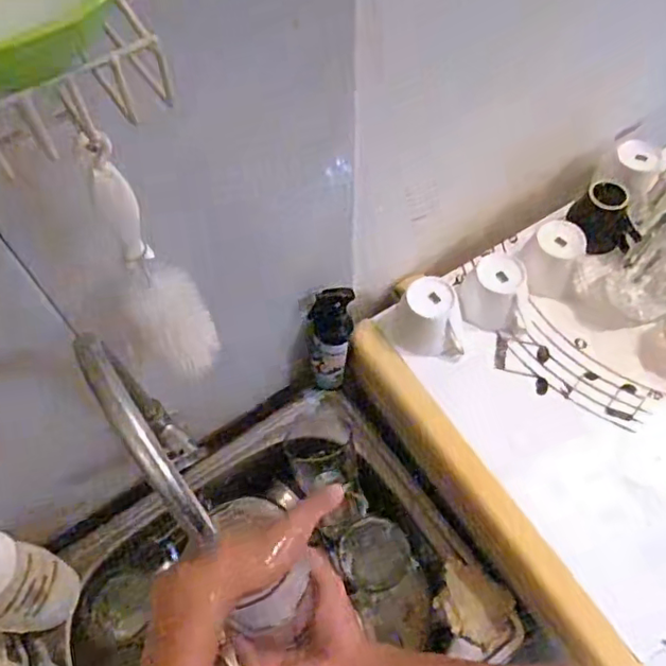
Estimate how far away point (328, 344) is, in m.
0.742
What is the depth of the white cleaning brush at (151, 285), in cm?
43.3
